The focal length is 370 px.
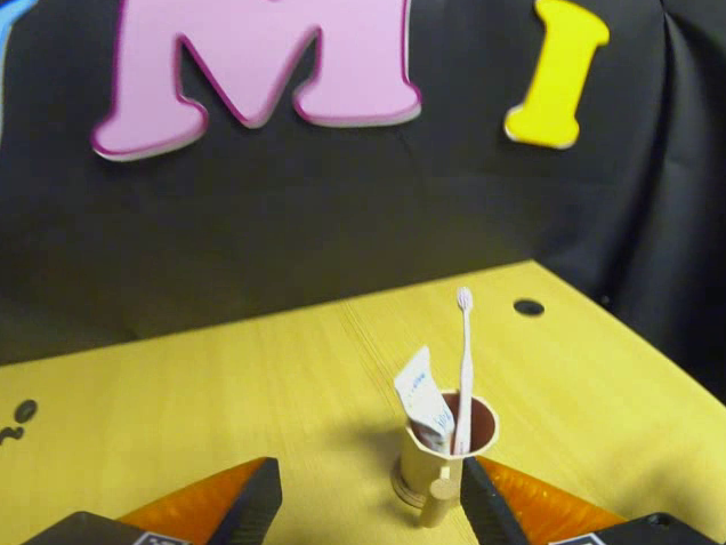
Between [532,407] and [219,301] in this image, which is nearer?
[532,407]

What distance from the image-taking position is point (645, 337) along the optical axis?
0.706 m

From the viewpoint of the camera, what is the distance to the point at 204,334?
0.512m

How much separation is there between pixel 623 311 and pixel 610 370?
1.459 ft

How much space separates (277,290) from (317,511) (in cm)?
34.1

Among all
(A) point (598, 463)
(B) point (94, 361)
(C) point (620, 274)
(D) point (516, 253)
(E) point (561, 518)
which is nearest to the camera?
(E) point (561, 518)

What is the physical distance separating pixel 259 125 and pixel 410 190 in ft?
0.719

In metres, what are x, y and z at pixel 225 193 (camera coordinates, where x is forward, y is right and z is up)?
(0.383, -0.154, 0.102)

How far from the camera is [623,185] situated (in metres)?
0.617

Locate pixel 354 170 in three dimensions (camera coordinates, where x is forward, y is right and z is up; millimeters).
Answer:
(424, -11, 139)

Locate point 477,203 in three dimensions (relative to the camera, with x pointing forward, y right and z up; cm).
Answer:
(53.1, 17.3, 12.1)

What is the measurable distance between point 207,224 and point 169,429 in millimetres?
278

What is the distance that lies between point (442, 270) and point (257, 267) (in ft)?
1.011

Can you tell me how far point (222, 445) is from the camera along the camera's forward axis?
13.34 inches

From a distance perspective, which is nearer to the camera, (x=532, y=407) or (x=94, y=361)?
(x=532, y=407)

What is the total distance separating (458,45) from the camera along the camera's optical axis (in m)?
0.347

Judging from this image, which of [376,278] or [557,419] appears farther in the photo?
[376,278]

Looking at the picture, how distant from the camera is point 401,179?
45.7 cm

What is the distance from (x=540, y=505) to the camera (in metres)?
0.083

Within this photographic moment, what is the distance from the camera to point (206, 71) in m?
0.281

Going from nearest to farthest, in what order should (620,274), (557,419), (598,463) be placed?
1. (598,463)
2. (557,419)
3. (620,274)

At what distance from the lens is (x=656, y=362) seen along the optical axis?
0.427 meters

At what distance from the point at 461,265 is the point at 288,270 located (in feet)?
0.987
